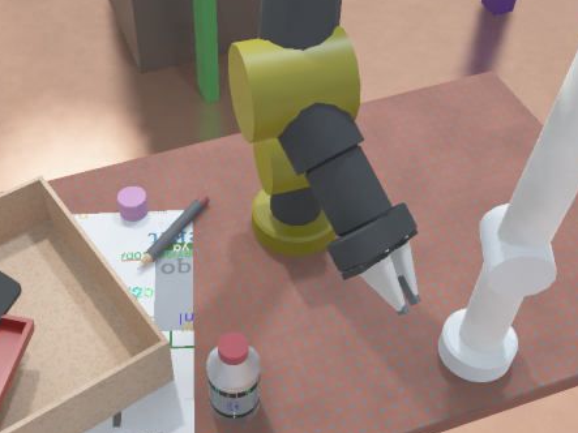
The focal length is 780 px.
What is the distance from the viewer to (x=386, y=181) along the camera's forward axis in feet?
3.492

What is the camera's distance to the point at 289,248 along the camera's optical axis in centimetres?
95.4

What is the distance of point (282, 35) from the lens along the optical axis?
63.2 cm

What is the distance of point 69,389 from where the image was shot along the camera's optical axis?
0.824 meters

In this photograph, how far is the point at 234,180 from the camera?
105.5cm

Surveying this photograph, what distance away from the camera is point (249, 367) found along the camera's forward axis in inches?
29.74

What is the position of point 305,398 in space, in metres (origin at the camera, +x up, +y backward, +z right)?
(-0.196, -0.836, 0.018)

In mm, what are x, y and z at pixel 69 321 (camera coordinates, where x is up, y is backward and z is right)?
(-122, -884, -254)

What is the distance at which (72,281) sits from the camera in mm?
924

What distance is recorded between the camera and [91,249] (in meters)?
0.869

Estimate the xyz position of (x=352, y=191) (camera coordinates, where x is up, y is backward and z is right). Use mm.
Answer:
(20, -641, 51)

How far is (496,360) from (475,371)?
24mm

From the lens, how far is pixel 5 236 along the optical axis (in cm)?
95.9
